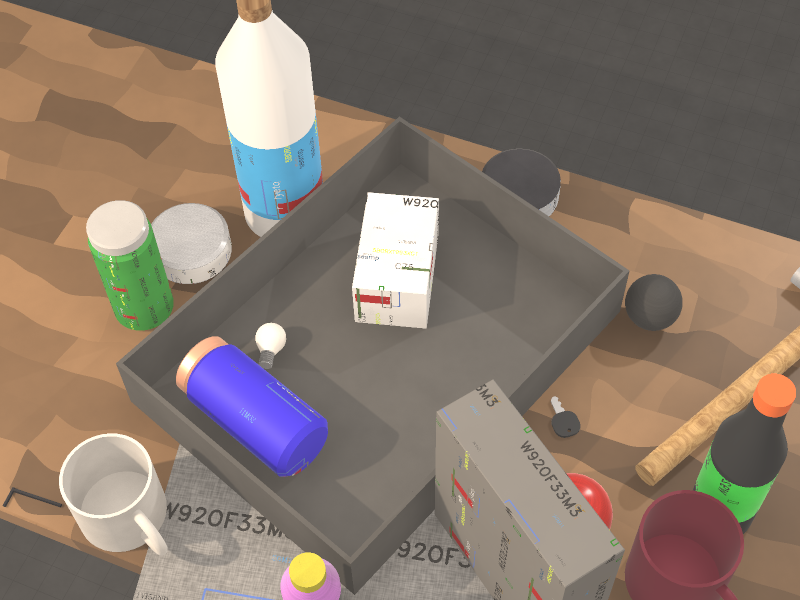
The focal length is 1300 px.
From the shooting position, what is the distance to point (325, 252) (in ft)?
4.50

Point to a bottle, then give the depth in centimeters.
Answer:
(749, 450), 106.5 centimeters

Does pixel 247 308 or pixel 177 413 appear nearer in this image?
pixel 177 413

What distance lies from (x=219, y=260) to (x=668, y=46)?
1.33 meters

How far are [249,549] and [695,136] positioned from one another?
1.37 m

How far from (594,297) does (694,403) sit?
0.15m

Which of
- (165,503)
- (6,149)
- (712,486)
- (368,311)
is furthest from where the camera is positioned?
(6,149)

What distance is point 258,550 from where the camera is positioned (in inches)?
47.11

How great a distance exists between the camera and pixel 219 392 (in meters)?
1.21

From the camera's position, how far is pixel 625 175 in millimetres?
2243

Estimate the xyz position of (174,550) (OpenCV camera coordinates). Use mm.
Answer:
(-207, 230, 1198)

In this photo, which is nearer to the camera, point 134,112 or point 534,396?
point 534,396

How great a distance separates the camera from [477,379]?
1.29 m

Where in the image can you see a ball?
[653,302]

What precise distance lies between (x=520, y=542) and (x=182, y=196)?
0.61 metres

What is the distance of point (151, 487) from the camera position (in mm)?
1157

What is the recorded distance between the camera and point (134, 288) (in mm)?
1258

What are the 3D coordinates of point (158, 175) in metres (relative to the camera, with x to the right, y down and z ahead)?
(-0.267, -0.137, 1.437)

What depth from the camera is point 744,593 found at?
1.17 meters
